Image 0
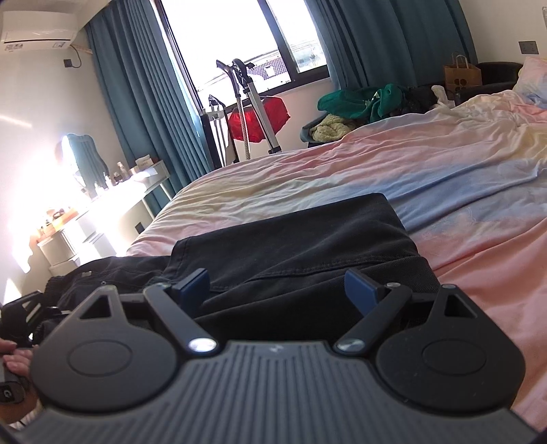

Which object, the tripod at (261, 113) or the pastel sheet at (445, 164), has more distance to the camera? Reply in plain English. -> The tripod is more distant.
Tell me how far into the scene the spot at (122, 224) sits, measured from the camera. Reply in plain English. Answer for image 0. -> It's about 188.1 centimetres away.
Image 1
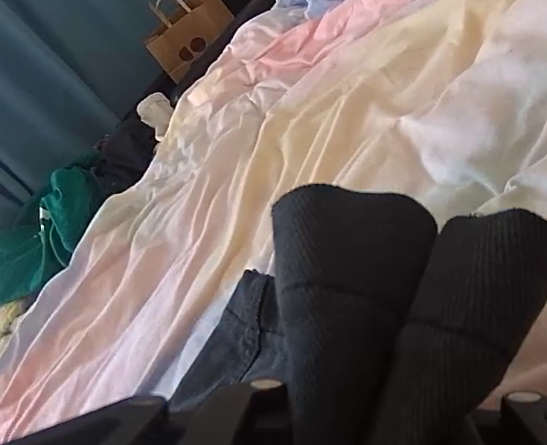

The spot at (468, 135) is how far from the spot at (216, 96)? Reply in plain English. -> ~53.9 centimetres
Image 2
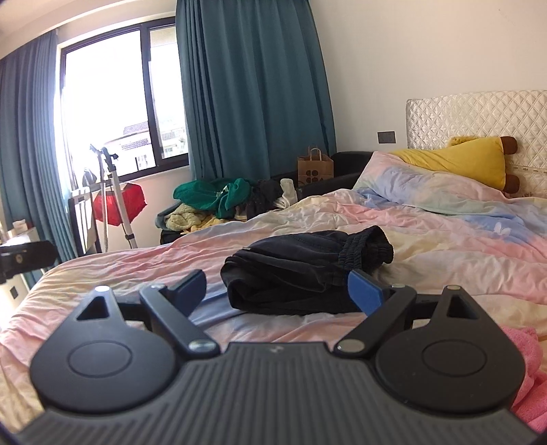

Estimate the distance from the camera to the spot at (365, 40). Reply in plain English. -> It's about 151.8 centimetres away.
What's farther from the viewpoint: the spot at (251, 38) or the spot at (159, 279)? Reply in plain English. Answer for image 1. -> The spot at (251, 38) is deeper.
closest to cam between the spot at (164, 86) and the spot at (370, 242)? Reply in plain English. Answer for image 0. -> The spot at (370, 242) is closer.
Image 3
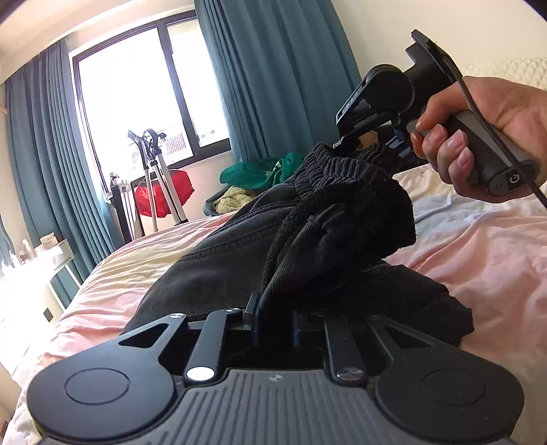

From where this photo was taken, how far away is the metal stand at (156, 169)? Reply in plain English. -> The metal stand at (156, 169) sits about 121.1 centimetres away.
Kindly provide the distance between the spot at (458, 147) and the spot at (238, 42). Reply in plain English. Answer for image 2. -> Just about 187.1 centimetres.
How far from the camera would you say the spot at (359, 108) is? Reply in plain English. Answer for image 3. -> That's 19.5 centimetres.
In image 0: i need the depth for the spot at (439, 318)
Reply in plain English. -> Close to 6.0 centimetres.
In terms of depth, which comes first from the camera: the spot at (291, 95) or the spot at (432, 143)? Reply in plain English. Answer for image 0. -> The spot at (432, 143) is nearer the lens.
